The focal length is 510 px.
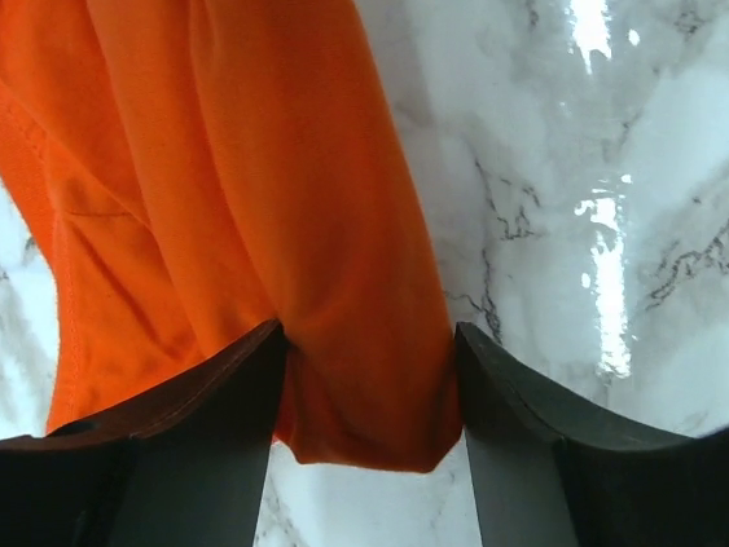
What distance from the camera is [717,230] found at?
14.3 centimetres

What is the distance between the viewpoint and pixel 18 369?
0.203 m

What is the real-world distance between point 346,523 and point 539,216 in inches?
5.08

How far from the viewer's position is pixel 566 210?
0.150 metres

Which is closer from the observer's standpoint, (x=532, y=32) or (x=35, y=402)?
(x=532, y=32)

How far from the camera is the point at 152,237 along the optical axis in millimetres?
163

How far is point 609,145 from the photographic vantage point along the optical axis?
14.4 cm

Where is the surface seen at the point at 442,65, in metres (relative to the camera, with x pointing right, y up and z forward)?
(0.023, 0.062, 0.150)

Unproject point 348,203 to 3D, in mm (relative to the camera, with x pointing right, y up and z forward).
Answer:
(-4, 17, 122)

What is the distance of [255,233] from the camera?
12.6 cm

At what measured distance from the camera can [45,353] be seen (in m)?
0.199

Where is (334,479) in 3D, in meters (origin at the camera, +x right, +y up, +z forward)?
(-0.011, -0.074, 0.184)

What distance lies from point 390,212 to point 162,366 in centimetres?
9.8

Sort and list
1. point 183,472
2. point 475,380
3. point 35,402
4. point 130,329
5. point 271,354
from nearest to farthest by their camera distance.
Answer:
point 183,472 < point 475,380 < point 271,354 < point 130,329 < point 35,402

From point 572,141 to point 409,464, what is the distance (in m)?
0.104

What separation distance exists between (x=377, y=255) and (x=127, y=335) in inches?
3.80

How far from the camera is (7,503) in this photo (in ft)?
0.162

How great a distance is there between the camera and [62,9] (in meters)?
0.151

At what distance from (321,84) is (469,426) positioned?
0.291 feet

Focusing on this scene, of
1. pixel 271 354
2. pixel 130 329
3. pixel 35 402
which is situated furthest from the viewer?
pixel 35 402

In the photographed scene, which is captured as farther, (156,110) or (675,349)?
(675,349)

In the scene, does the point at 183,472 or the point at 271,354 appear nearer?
the point at 183,472

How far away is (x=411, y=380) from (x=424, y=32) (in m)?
0.101
